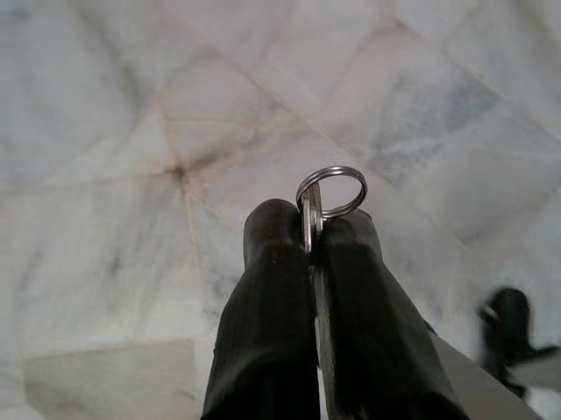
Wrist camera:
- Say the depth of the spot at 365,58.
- 26.5 inches.
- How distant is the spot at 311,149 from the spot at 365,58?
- 7.9 inches.
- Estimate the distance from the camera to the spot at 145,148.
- 27.6 inches.
